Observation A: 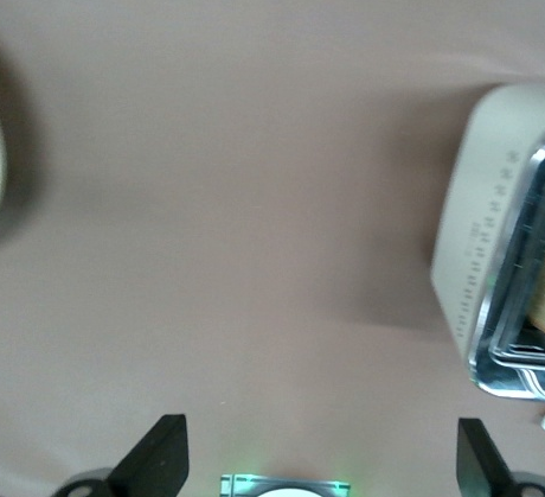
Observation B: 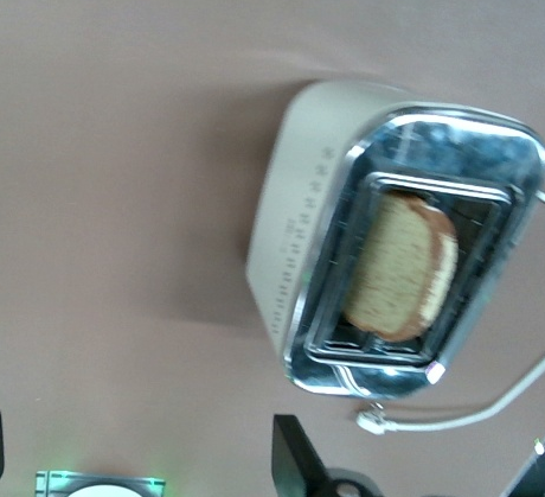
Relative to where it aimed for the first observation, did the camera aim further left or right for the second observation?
right
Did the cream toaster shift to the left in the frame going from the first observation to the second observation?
yes
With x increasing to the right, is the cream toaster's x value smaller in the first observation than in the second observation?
no
